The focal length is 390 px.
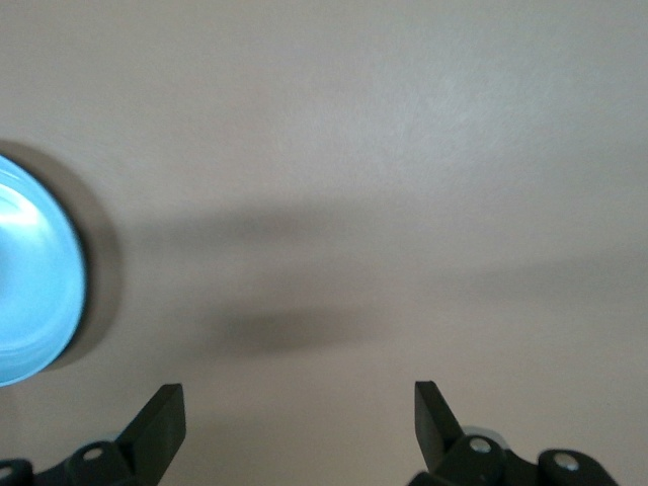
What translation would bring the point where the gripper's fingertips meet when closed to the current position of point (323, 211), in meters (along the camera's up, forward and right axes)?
(0.085, 0.136, 0.008)

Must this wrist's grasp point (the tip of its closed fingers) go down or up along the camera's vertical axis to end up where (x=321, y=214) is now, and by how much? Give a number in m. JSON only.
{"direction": "up", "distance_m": 0.083}

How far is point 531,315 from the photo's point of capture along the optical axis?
308mm

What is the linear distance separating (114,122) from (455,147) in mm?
255

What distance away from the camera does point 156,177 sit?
301mm

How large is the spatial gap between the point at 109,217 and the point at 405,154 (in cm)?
23.5

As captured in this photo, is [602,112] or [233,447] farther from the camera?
[233,447]

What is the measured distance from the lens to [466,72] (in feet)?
0.905

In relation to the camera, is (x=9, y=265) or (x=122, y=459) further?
(x=9, y=265)

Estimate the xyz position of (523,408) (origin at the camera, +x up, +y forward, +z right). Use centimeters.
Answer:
(-13.6, 32.3, 16.4)

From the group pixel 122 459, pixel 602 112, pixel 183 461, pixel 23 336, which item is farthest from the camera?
pixel 183 461

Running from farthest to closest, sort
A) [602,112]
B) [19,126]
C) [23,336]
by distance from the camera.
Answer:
[23,336] → [19,126] → [602,112]

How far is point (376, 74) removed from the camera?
0.279 m

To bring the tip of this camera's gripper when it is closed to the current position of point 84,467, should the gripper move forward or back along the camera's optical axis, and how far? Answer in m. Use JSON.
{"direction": "back", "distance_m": 0.066}

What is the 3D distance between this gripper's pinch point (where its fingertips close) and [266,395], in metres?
0.186

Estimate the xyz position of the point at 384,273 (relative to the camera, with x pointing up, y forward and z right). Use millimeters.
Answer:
(-23, 307, 45)

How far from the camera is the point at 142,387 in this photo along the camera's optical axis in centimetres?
33.6

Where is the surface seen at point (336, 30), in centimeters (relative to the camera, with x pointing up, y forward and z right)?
(15.1, 27.5, 0.7)

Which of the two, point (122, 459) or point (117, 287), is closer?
point (122, 459)

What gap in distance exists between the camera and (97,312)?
1.066 feet

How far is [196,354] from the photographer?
0.328 metres

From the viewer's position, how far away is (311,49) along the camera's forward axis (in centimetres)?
27.8

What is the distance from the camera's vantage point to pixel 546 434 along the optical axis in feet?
1.071

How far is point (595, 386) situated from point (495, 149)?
21.1 cm

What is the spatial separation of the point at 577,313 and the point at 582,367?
4.7 cm

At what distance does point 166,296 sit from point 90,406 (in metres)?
0.129

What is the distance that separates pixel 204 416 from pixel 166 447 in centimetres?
22.9
